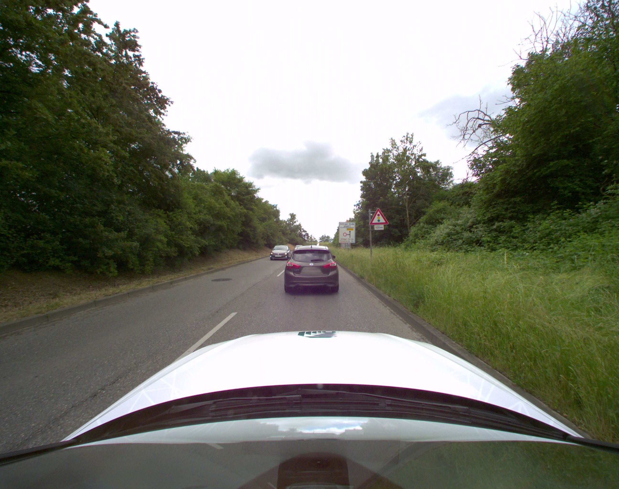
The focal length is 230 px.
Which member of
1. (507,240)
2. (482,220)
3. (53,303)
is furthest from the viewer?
(482,220)

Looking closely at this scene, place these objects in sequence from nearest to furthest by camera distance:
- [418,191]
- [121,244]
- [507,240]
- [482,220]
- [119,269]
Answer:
1. [121,244]
2. [119,269]
3. [507,240]
4. [482,220]
5. [418,191]

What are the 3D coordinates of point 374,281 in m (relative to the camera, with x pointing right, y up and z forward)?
(2.05, -1.28, 7.86)

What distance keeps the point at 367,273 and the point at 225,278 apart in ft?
21.3

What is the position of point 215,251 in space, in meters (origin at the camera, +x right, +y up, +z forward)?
(-8.30, -0.70, 19.48)

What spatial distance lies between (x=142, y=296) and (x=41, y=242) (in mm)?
3158

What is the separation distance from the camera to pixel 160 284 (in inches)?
324

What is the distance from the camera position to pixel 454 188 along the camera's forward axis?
32.3m

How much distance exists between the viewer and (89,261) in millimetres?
8019

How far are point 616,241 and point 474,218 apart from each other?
806cm

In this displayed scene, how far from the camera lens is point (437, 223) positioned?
21.4 metres

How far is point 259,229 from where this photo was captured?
28642 millimetres

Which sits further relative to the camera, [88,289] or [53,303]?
[88,289]

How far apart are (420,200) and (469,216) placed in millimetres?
14943

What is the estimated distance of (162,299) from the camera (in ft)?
21.4

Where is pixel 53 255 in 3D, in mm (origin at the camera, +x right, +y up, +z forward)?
(-7986, -375, 7110)

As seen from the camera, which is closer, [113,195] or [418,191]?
[113,195]

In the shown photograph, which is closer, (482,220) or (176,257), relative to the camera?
(176,257)

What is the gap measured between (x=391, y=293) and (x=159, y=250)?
9850mm

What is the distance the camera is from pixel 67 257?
7.36 metres

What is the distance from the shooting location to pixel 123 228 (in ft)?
29.3

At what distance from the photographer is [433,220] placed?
70.7ft

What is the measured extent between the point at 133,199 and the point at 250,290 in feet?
20.9
